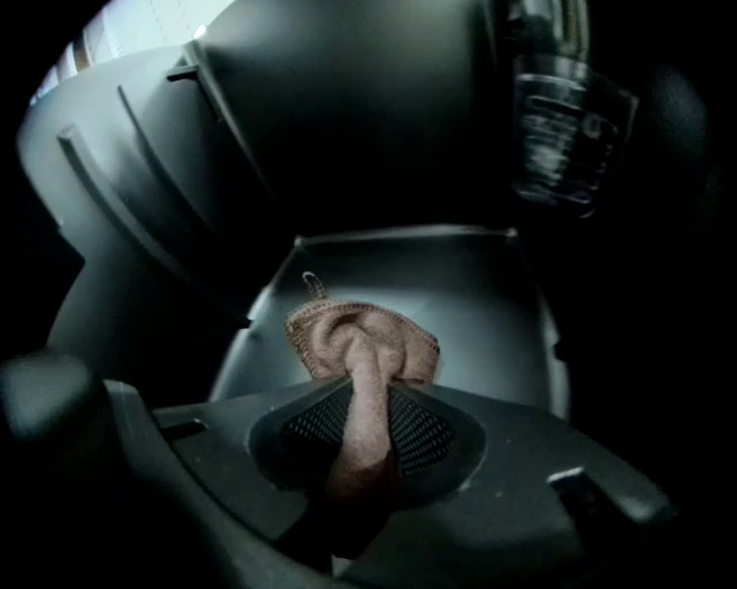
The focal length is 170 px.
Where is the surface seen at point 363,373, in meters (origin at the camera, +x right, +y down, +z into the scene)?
(-0.004, 0.051, 0.101)

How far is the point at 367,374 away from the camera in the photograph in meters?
0.101

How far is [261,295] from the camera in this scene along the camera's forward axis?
7.23 inches

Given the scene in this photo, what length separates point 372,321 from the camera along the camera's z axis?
0.114 meters

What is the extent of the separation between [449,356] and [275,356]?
146mm

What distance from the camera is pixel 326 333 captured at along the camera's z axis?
0.361 ft

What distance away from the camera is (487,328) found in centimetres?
11.7

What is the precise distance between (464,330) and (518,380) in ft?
0.176

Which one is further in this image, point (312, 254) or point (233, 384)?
point (312, 254)

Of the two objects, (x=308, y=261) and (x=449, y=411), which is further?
(x=308, y=261)

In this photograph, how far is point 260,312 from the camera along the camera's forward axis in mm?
175

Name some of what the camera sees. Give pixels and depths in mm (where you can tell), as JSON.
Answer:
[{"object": "clear labelled container", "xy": [563, 138]}, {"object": "pinkish-tan cloth", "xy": [362, 344], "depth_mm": 108}]

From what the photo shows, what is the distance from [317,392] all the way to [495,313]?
5.40 inches

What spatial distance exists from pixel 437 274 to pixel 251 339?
0.196m

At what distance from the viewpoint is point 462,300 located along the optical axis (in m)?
0.134

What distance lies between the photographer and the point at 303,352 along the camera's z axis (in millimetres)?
108

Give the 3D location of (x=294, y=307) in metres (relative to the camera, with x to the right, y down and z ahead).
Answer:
(-0.078, 0.017, 0.170)
